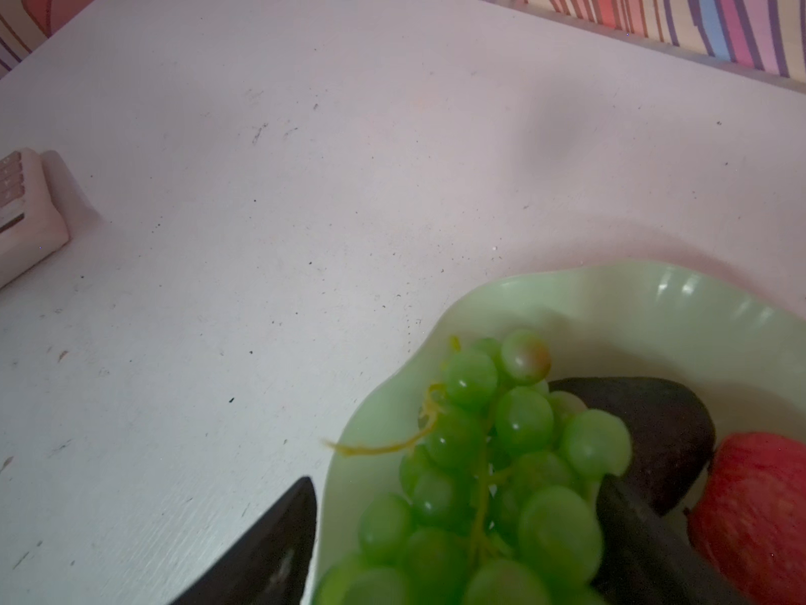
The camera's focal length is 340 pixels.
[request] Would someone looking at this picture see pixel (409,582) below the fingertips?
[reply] yes
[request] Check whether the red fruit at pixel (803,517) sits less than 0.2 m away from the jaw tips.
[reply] yes
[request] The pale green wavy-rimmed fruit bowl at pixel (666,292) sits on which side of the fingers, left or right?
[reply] right
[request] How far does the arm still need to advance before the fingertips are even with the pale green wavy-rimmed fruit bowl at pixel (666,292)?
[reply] 6.5 cm
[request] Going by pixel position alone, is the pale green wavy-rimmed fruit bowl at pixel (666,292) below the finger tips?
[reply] no
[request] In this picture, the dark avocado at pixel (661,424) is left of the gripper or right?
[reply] right
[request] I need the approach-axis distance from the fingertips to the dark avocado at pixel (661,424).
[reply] 3.6 cm
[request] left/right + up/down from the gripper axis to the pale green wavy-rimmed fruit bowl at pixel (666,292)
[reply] 9.1 cm to the right / 2.7 cm up
